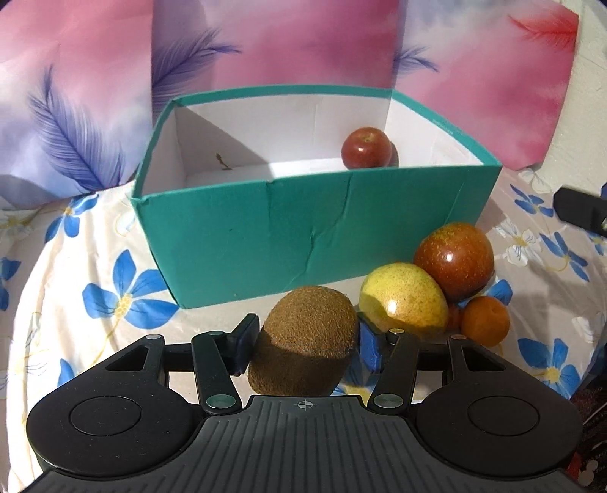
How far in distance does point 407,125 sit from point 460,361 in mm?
330

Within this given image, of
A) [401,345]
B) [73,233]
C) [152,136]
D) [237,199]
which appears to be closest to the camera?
[401,345]

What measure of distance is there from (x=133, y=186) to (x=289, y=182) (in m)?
0.09

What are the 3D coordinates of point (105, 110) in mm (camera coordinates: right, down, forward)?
(-254, -179, 264)

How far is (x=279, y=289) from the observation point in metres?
0.22

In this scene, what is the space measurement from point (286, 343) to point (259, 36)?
404 millimetres

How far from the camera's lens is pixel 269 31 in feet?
1.04

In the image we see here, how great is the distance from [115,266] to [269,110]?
24.7cm

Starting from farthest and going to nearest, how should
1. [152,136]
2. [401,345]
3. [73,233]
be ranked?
[73,233], [152,136], [401,345]

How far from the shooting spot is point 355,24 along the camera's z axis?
1.117ft

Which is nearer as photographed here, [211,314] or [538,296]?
[211,314]

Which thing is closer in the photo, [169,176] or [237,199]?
[237,199]

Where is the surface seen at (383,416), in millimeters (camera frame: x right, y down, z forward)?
(19, 39, 56)

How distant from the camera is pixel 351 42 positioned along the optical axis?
0.36m

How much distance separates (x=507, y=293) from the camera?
0.24 metres

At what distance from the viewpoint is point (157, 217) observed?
0.14 metres

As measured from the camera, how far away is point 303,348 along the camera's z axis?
112 millimetres

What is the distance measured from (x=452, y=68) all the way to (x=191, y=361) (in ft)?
1.89

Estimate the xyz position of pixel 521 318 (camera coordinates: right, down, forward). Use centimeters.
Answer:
(21.8, 6.8, 21.5)

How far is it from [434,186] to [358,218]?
0.06 m

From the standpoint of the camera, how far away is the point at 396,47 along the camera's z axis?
396mm

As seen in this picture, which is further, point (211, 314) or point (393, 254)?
point (393, 254)

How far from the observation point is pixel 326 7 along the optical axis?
0.31 meters
